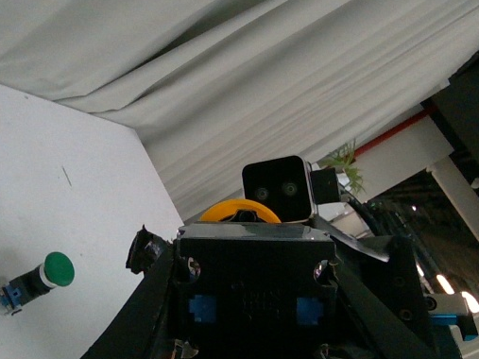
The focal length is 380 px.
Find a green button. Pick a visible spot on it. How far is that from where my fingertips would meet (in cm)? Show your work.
Where the fingertips would meet: at (242, 245), depth ≈ 10.2 cm
Green button: at (59, 265), depth ≈ 39.1 cm
Forward = object depth − fingertip depth = 39.1 − 10.2 = 28.9 cm
Right of the fingertips ≈ -16.6 cm
Down from the fingertips ≈ 8.2 cm
Distance = √(forward² + right² + down²) = √(28.9² + (-16.6)² + 8.2²) = 34.3 cm
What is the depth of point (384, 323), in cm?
7.2
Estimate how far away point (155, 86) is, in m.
0.80
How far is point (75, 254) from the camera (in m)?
0.54
